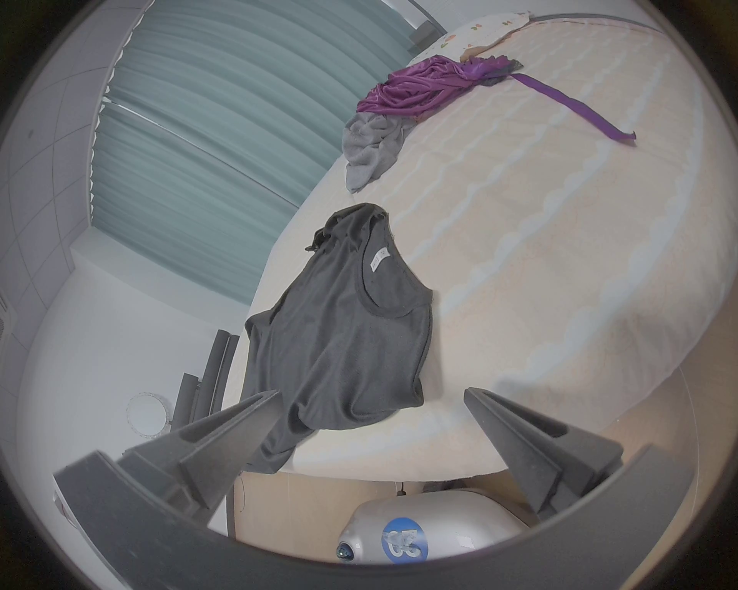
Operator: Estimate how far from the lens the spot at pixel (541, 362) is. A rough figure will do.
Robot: 0.09 meters.
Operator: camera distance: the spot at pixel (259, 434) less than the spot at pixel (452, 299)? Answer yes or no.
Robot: Yes.
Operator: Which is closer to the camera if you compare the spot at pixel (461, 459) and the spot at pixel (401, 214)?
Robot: The spot at pixel (461, 459).
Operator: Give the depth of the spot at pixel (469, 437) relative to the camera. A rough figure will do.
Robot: 0.10 meters.
